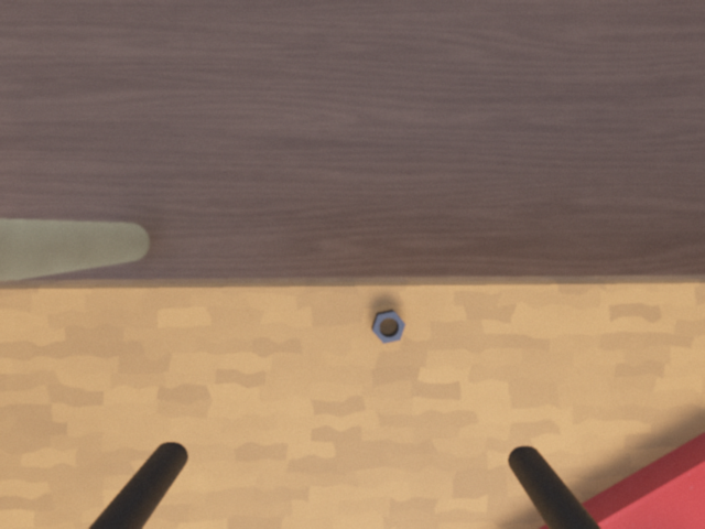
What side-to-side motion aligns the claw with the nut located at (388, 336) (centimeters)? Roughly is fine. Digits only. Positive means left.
-2
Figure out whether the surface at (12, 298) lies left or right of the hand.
left
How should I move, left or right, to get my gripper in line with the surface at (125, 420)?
left
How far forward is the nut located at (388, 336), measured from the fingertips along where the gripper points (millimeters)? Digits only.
101
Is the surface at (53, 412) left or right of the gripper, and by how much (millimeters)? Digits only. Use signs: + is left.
+162
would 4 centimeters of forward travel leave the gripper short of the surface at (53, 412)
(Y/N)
Y
